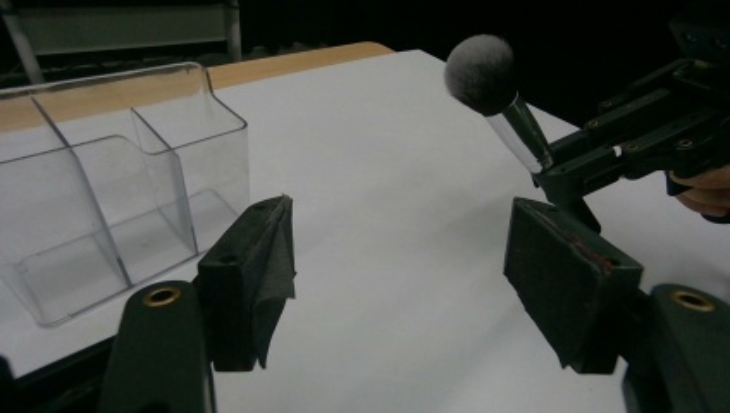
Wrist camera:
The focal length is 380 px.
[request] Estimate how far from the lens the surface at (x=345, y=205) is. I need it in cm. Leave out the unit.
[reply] 30.8
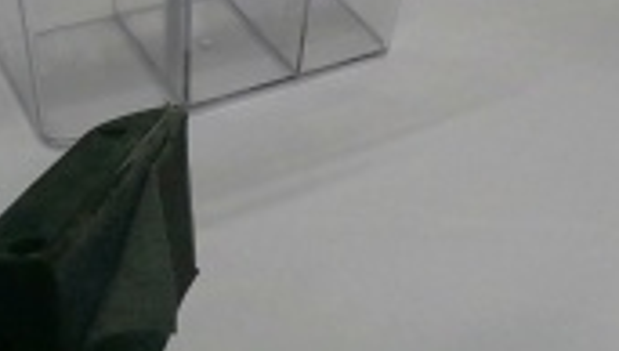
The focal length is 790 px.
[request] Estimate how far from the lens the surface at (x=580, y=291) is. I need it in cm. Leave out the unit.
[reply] 22.1
